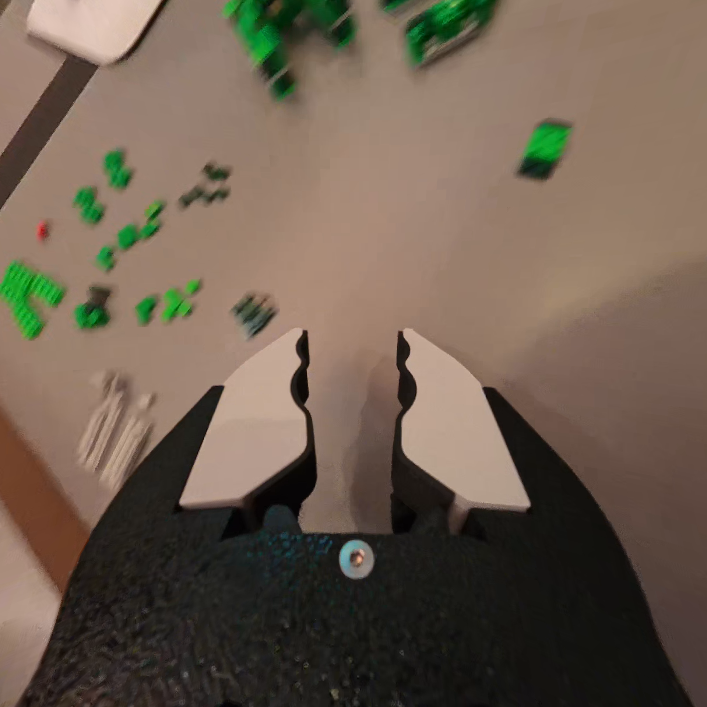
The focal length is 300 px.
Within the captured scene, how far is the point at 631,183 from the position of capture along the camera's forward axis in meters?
0.152

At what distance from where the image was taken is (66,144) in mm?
264

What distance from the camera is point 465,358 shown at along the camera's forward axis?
0.160m

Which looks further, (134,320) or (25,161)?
(25,161)

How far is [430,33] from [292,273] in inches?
6.50

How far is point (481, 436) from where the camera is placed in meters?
0.077

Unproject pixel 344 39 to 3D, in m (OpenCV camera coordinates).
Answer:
(-0.006, -0.212, 0.200)

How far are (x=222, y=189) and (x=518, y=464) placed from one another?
0.239m

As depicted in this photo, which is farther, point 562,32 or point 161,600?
point 562,32

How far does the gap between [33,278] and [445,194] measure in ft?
1.078

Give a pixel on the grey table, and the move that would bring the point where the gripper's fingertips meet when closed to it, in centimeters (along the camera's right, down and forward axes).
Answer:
(382, 229), offset (1.8, -6.7, 3.8)

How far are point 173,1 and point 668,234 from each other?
1.350 ft

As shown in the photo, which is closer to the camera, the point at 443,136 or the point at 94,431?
the point at 443,136

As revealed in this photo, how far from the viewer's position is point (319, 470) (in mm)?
170

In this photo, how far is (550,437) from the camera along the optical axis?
0.145m

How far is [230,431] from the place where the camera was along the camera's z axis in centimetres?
7.8

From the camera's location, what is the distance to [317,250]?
0.624 feet

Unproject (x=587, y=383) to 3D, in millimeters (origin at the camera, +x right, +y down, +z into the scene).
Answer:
(114, 15, 145)
